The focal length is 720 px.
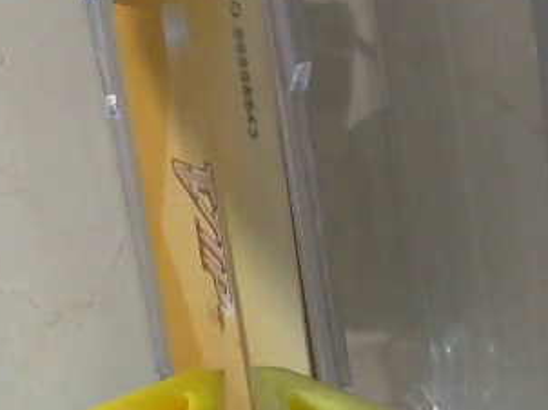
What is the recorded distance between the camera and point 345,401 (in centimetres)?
8.2

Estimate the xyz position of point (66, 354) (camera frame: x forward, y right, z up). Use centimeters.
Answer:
(17.7, -5.2, -3.7)

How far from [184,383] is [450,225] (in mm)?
88

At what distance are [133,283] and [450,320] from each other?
0.240 ft

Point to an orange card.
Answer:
(215, 240)

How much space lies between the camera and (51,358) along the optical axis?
0.18 metres

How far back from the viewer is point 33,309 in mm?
175

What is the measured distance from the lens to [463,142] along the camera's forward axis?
0.15m

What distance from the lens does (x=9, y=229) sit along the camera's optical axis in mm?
172

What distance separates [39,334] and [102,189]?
0.137 ft

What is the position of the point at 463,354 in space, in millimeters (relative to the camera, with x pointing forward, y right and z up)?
(164, 42, -33)

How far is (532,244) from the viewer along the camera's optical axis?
156 mm

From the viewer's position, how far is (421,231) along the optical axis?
159mm

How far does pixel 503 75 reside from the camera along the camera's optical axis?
149 millimetres

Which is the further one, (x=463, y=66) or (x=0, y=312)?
(x=0, y=312)

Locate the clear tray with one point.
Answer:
(432, 131)

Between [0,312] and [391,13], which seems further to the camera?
[0,312]
